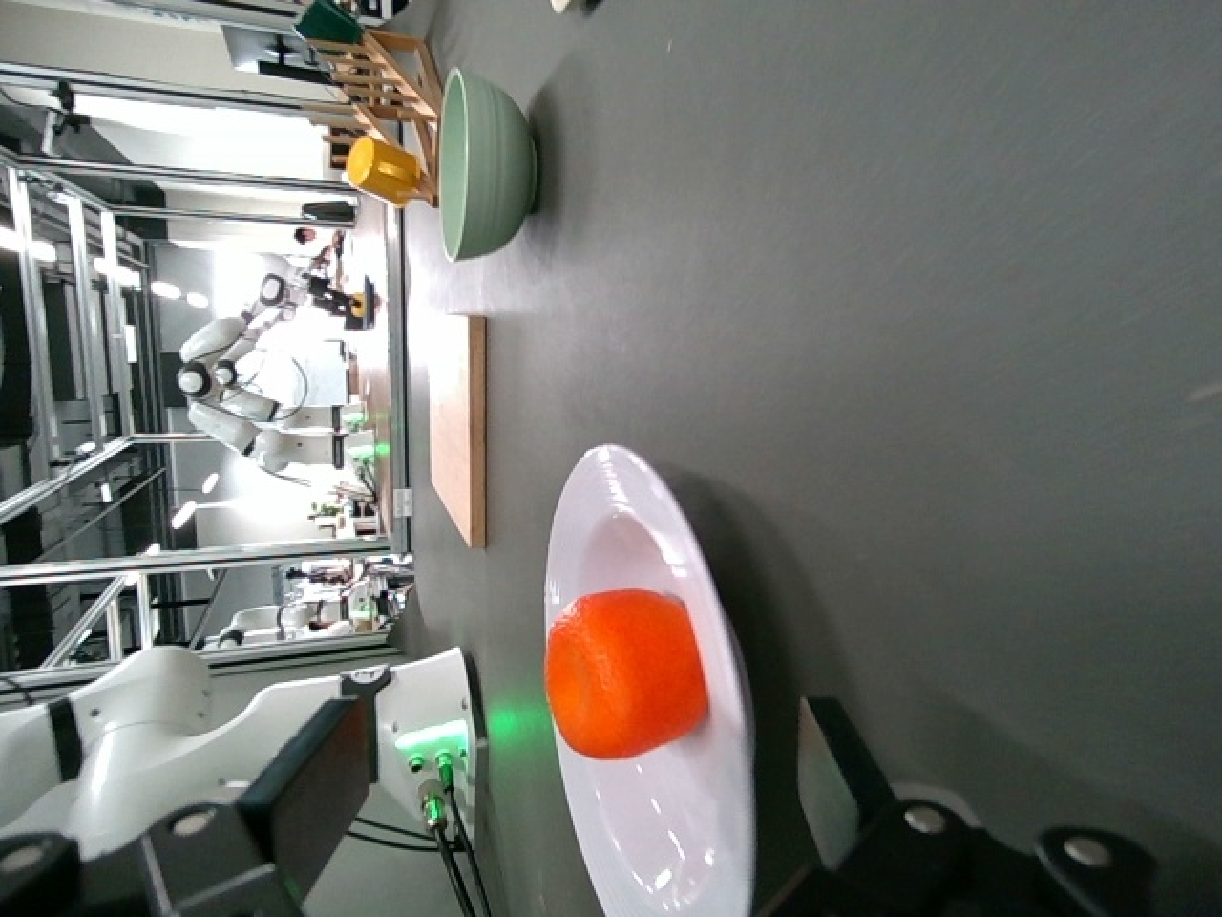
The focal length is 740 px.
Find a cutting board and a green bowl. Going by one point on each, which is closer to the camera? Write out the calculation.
Cutting board: pixel (455, 335), depth ≈ 80.8 cm
Green bowl: pixel (485, 191), depth ≈ 50.0 cm
Compare the depths: 50.0 < 80.8
Answer: green bowl
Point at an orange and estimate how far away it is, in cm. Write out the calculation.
Position in the image: (621, 667)
Edges: (606, 593), (639, 754)
Size in pixels = √((639 − 606)² + (754 − 593)²) = 164 px
True size ≈ 6.3 cm
Depth = focal length × true size / size in pixels = 740 × 6.3 / 164 = 28.4 cm
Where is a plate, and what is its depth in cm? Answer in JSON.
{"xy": [663, 816], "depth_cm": 32.2}
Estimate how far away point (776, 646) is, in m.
0.27
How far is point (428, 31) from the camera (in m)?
1.01
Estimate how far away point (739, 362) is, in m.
0.28
